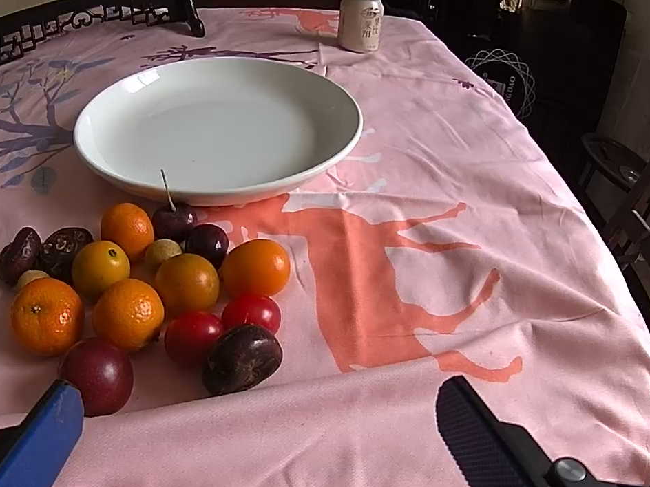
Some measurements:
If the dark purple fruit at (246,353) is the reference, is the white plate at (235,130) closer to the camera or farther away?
farther
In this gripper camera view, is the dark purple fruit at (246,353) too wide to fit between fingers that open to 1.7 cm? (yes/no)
yes
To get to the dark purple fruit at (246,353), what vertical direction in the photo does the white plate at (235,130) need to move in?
down
